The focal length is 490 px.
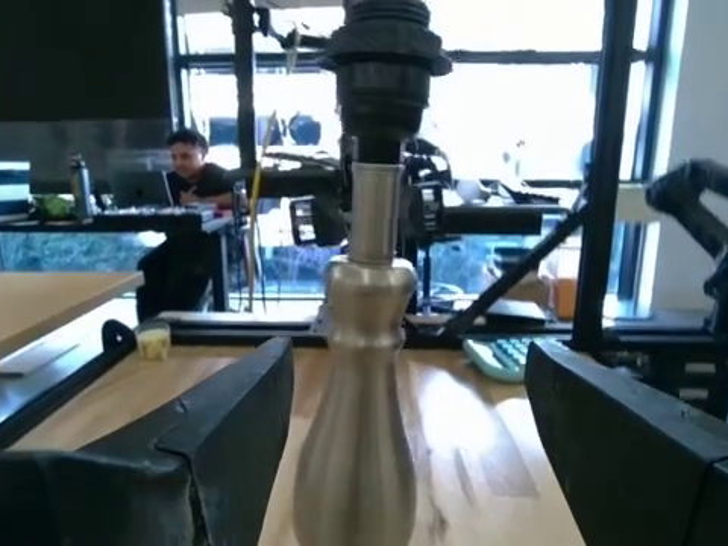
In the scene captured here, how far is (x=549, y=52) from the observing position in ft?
9.71

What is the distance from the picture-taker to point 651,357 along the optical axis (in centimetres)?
79.3

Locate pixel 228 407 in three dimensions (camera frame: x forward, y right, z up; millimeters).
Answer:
(72, -20, -20)

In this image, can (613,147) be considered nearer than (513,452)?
No

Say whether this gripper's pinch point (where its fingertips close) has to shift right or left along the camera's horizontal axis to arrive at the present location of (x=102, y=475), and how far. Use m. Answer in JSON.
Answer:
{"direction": "left", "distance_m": 0.032}

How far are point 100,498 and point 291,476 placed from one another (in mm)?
493

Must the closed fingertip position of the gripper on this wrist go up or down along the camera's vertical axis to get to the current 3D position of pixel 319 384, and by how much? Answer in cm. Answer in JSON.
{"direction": "down", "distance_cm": 13.7}

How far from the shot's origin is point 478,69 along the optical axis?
2985 mm

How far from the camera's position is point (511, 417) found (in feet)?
1.91

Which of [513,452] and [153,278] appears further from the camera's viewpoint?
[153,278]

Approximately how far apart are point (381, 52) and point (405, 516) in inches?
7.66

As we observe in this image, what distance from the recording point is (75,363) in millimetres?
717

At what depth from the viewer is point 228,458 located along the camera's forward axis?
70 millimetres

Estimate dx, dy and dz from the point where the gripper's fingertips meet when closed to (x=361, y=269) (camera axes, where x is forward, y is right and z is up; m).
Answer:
(0.095, -0.009, 0.021)

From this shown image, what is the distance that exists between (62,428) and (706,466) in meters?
0.66

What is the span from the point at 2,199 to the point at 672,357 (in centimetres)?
233.6

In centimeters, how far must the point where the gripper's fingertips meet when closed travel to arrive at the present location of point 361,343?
10.1

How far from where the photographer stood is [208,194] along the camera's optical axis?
8.195 ft

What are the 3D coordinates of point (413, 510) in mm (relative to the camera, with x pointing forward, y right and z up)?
(224, 22, -109)

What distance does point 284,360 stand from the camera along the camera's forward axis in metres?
0.10

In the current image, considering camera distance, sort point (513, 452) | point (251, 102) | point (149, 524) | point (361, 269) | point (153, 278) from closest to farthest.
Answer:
point (149, 524) → point (361, 269) → point (513, 452) → point (251, 102) → point (153, 278)

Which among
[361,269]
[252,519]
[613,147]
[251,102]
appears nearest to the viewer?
[252,519]

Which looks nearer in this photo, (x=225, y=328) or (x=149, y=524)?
(x=149, y=524)

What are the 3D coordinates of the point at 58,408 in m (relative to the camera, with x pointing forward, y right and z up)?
(0.610, -0.388, -0.172)

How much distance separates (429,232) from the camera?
0.60 m

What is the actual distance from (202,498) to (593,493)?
2.42 inches

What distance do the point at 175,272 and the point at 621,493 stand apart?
2584mm
